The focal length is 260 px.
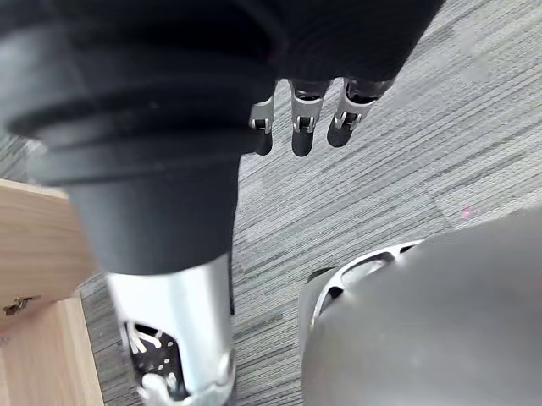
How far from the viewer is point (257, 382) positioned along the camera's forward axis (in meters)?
0.606

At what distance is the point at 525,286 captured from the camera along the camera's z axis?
0.347 ft

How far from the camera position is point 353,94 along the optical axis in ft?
0.412

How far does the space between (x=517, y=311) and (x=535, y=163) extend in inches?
22.64

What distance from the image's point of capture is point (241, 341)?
636mm

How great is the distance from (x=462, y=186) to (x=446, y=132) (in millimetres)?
120

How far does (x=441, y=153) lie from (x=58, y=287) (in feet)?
3.479

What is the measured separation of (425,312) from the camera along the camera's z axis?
0.401ft

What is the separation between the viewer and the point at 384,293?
0.486 ft

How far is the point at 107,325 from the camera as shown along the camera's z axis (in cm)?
80.1

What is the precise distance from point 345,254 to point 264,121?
0.483 m

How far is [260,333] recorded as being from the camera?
62.0 centimetres

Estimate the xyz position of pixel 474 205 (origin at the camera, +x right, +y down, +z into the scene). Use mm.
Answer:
(418, -15, 499)

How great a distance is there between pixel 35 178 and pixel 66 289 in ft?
3.106

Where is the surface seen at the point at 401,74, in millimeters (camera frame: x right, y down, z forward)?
(316, -319, 579)

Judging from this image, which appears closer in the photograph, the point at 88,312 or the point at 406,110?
the point at 406,110

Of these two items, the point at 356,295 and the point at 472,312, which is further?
the point at 356,295

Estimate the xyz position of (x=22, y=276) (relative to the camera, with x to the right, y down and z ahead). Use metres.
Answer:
(-0.601, 0.156, 0.621)

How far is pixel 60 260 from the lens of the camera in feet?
2.157

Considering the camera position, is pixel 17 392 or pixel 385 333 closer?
pixel 385 333

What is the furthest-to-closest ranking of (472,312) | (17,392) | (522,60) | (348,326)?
(17,392), (522,60), (348,326), (472,312)

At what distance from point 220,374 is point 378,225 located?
0.556 metres

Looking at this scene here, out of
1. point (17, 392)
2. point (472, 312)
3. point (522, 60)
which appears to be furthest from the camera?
point (17, 392)
